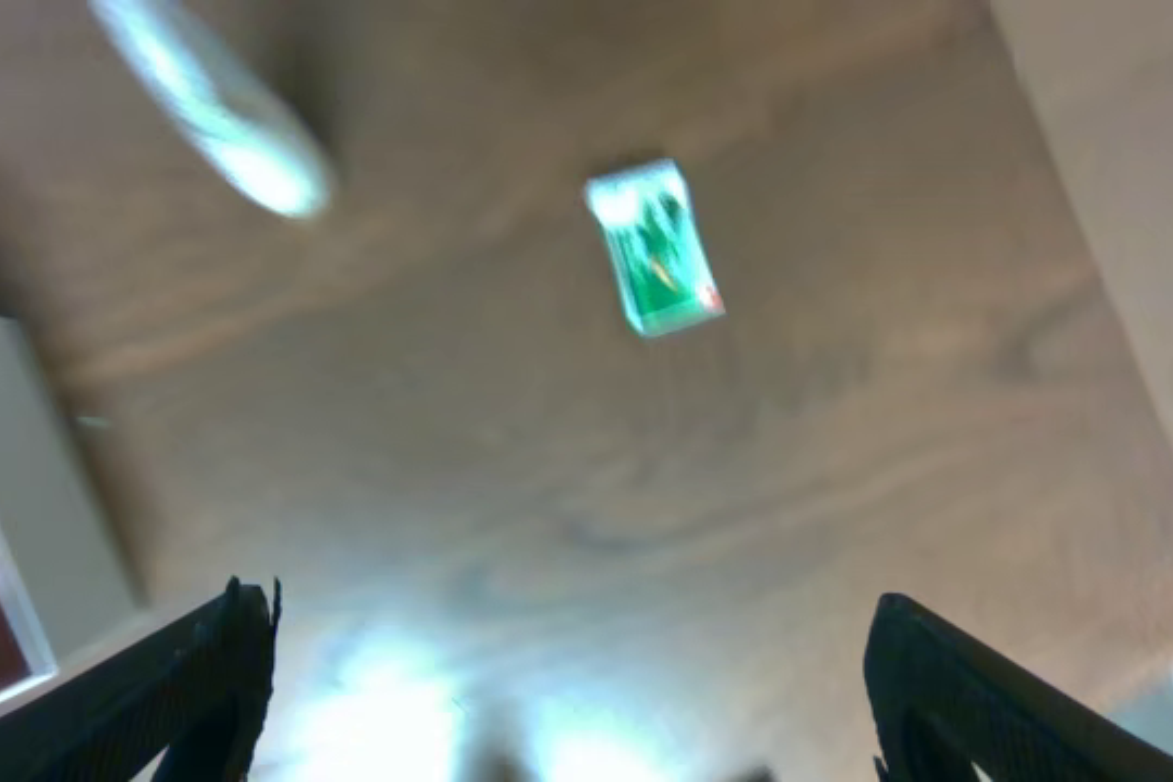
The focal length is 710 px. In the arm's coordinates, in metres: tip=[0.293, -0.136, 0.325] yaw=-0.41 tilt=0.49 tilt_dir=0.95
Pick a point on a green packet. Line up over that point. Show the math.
Green packet: at (639, 198)
Spot straight below the gripper: (506, 471)
Gap right in the image ≈ 0.075 m
Gap up in the image ≈ 0.161 m
Image right, in the arm's axes = (cos(yaw), sin(yaw)) = (cos(-0.41), sin(-0.41)) = (0.917, -0.399)
Image up, in the arm's axes = (-sin(yaw), cos(yaw)) = (0.399, 0.917)
Move = gap right · image right + gap up · image up = 0.075 · (0.917, -0.399) + 0.161 · (0.399, 0.917) = (0.133, 0.118) m
New position = tip + move = (0.293, -0.136) + (0.133, 0.118) = (0.426, -0.018) m
Length of the move = √(0.133² + 0.118²) = 0.178 m
Already lined up (within 0.02 m)? 0.178 ≥ 0.02, so no
